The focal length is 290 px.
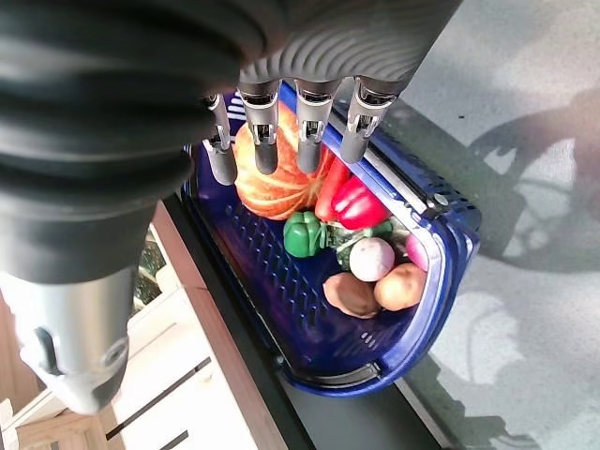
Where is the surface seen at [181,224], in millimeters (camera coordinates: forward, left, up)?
(498, 171, 23)

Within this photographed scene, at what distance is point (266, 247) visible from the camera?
53.4cm

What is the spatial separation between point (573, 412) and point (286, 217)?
23.05 inches

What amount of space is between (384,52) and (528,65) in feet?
1.776

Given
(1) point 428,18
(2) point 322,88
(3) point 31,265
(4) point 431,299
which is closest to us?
(3) point 31,265

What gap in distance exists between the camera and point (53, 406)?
17.60 inches

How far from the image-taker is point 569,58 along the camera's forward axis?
16.28 inches

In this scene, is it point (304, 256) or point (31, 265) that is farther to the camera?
point (304, 256)

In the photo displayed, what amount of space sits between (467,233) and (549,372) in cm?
46.3

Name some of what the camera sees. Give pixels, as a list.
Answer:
- blue basket (441,245)

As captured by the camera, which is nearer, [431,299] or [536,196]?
[431,299]

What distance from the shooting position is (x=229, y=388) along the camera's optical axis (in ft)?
1.101

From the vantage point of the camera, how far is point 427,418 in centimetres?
65.7

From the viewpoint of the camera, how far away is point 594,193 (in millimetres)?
423

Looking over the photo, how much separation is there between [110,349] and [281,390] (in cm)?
37.7

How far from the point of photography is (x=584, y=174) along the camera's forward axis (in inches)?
16.83

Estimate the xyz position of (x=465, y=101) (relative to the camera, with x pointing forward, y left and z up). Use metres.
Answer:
(0.515, -0.312, 0.235)

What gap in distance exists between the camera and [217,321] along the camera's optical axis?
403mm
